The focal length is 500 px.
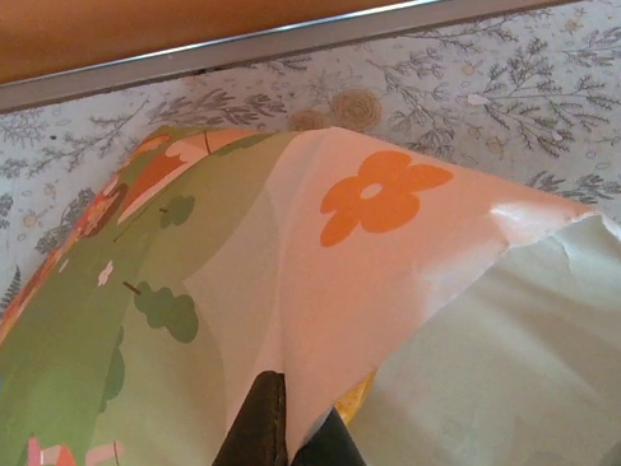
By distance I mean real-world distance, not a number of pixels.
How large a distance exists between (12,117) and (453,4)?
37.9cm

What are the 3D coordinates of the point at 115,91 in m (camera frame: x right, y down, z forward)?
(-0.160, -0.117, 0.396)

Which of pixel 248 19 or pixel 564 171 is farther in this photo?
pixel 248 19

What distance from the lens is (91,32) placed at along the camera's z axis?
385mm

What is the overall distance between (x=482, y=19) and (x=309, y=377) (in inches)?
16.33

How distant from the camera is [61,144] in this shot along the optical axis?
0.376 meters

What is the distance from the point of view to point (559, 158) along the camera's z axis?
37.5 cm

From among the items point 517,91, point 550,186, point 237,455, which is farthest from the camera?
point 517,91

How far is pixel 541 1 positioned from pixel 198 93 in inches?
11.74

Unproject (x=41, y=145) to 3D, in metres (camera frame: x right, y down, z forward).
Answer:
(-0.212, -0.069, 0.375)

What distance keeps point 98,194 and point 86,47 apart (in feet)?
0.459

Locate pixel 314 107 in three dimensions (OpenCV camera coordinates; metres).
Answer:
(0.002, -0.098, 0.387)

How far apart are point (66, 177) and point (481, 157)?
1.025 ft

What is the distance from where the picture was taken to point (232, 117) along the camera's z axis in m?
0.384

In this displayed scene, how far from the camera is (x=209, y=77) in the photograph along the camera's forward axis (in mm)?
395

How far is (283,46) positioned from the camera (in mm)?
413

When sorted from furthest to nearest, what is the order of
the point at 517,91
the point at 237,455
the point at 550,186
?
the point at 517,91 → the point at 550,186 → the point at 237,455

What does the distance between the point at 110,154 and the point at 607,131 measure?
37.6 cm

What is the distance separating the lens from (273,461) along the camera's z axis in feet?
0.206

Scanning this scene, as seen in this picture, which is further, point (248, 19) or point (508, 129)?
point (248, 19)

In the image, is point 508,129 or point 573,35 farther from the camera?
point 573,35

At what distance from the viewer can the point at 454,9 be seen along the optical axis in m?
0.426

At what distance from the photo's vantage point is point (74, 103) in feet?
1.268
